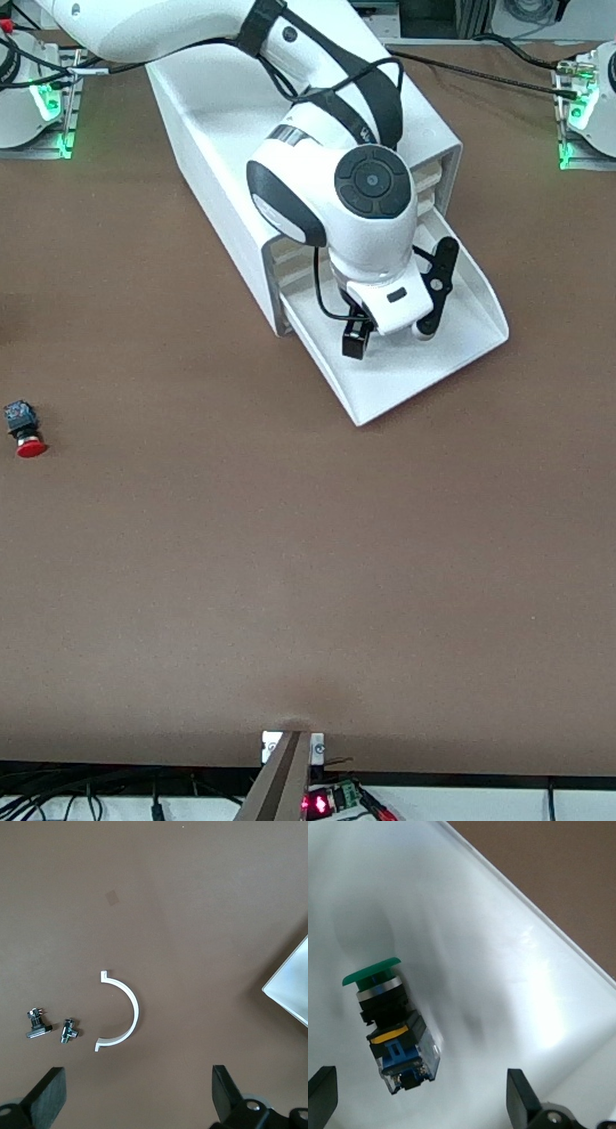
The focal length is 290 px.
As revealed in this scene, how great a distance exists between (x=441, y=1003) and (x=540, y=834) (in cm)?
17.1

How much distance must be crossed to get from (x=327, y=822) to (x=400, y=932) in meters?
0.087

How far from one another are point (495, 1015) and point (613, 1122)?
0.366 ft

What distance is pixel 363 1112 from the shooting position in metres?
0.220

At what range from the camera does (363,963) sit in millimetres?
205

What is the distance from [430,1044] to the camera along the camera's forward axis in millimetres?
196

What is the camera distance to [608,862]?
25.4 centimetres

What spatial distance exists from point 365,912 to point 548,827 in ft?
0.568

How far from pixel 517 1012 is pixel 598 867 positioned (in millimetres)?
150

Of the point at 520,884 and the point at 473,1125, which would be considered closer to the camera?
the point at 473,1125

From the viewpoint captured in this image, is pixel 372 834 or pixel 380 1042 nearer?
pixel 380 1042

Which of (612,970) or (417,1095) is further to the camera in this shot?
(612,970)

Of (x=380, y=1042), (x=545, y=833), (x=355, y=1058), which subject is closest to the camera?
(x=380, y=1042)

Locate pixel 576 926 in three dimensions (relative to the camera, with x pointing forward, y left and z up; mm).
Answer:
(262, -101, 44)

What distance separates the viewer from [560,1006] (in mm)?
207

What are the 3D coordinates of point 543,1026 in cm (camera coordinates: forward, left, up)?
(21.0, -5.8, -3.7)

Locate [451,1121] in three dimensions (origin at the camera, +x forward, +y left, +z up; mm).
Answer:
(217, 8, -110)

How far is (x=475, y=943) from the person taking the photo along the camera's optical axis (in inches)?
7.99

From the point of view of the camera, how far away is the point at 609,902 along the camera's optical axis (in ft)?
0.848

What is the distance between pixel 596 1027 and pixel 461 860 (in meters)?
0.148

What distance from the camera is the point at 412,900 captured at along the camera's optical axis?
0.198 metres

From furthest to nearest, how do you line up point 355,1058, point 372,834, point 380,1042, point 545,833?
point 545,833 → point 355,1058 → point 372,834 → point 380,1042

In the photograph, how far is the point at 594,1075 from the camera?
18.8cm
